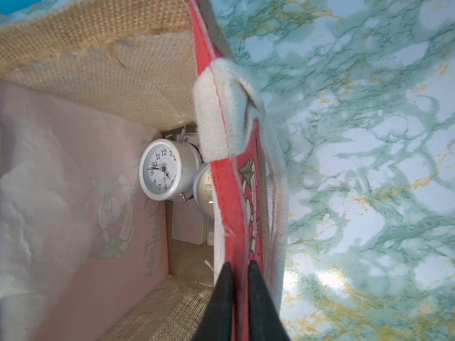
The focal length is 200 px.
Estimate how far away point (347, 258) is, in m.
0.277
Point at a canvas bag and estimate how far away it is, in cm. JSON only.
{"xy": [106, 51], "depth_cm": 12.1}
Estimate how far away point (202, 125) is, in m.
0.086
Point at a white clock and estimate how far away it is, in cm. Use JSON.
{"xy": [170, 160], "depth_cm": 25.8}
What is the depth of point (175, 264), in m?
0.328
